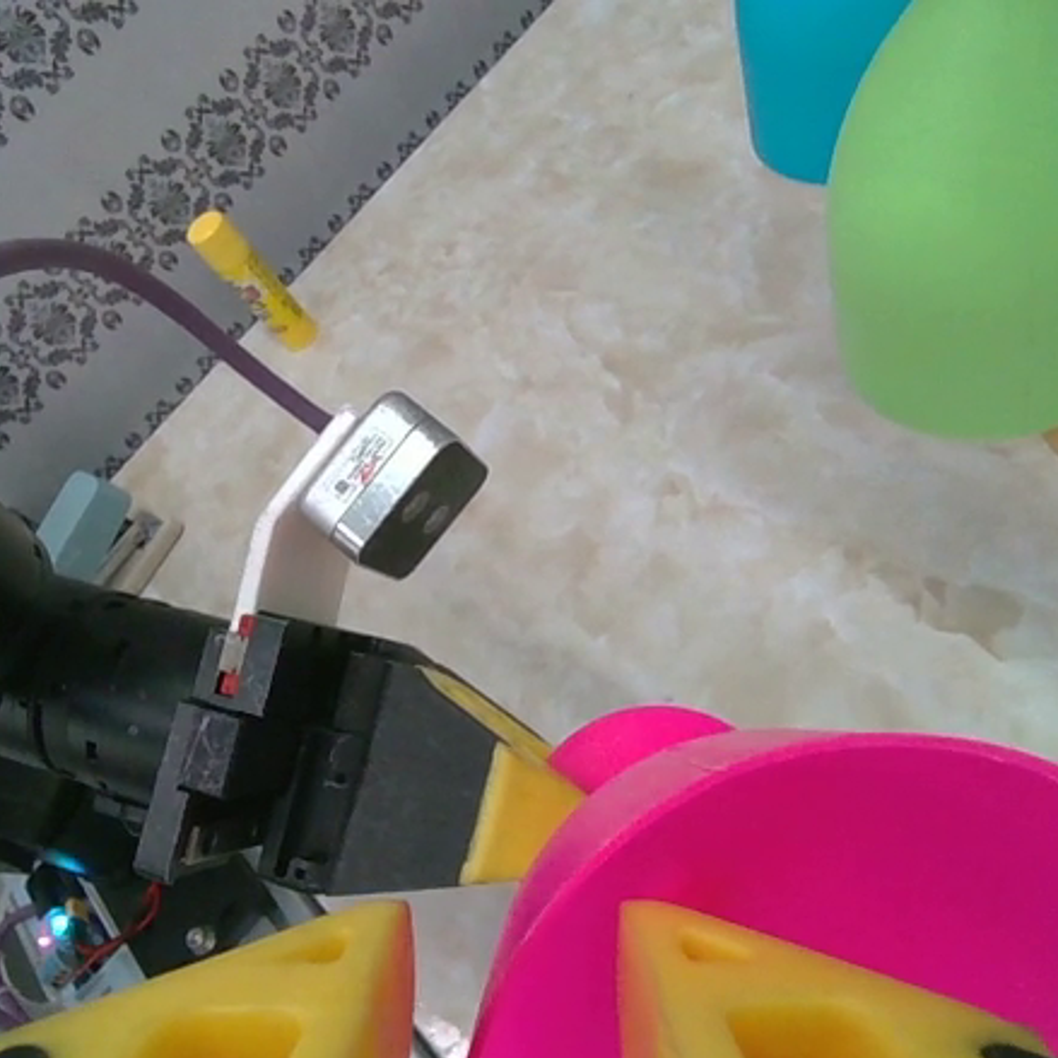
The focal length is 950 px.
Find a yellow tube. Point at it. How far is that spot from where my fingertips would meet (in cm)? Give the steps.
Where the fingertips would meet: at (515, 946), depth ≈ 9.3 cm
Yellow tube: at (215, 239), depth ≈ 56.8 cm
Forward = object depth - fingertip depth = 56.8 - 9.3 = 47.5 cm
Right of the fingertips ≈ -17.7 cm
Down from the fingertips ≈ -24.5 cm
Distance = √(forward² + right² + down²) = √(47.5² + (-17.7)² + (-24.5)²) = 56.3 cm
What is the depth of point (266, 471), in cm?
60.4
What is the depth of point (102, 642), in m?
0.257
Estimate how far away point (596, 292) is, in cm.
55.2
